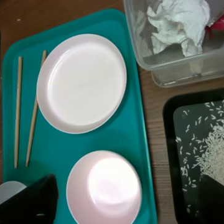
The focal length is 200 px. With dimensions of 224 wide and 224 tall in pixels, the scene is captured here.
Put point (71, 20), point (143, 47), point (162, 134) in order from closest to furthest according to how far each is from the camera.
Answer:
point (162, 134)
point (143, 47)
point (71, 20)

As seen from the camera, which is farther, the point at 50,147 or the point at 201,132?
the point at 50,147

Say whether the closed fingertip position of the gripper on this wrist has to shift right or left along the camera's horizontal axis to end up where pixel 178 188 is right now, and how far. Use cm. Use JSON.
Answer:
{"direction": "right", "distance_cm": 9.4}

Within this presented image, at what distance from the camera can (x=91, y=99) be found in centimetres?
37.5

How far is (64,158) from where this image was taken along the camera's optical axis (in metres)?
0.385

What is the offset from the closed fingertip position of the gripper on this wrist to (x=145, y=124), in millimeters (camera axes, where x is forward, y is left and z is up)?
(232, -49, 14)

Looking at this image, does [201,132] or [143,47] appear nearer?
[201,132]

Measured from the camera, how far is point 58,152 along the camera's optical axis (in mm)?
393

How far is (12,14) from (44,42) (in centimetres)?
14.3

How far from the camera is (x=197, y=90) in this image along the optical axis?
0.307 meters

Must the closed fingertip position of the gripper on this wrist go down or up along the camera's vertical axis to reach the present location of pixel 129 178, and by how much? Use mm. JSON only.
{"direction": "down", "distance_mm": 73}

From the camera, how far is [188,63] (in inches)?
9.61

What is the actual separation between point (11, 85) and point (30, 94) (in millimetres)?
60

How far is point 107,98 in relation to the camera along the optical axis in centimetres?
36.2

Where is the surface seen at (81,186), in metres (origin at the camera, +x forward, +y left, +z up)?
(0.349, 0.052, -0.127)

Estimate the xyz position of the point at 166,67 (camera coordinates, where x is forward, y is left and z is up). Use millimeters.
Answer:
(241, -66, 54)

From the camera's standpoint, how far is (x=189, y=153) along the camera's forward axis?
0.299 m

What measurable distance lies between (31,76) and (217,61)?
36.8 centimetres

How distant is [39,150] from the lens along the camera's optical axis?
0.410 meters

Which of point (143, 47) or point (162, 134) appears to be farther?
point (143, 47)

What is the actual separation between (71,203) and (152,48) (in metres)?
0.291

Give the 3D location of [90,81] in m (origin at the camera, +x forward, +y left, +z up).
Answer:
(0.381, 0.039, 0.056)

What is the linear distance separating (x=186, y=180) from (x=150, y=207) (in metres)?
0.071

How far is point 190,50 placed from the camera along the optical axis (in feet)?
0.979

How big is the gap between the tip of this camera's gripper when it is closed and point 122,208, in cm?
25.8

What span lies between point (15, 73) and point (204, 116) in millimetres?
404

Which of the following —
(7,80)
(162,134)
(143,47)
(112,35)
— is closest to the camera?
(162,134)
